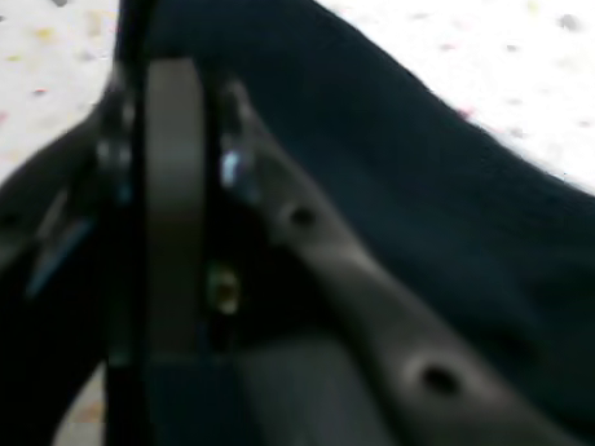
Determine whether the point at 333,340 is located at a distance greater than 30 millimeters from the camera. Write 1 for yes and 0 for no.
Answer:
1
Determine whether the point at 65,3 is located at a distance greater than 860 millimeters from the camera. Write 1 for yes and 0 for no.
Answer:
0
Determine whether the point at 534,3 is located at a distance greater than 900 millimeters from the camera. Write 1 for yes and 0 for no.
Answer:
0
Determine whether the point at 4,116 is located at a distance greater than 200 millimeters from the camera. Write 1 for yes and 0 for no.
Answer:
1
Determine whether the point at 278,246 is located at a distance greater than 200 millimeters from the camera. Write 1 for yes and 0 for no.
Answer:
0
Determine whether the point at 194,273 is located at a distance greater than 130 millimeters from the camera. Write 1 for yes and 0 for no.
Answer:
0
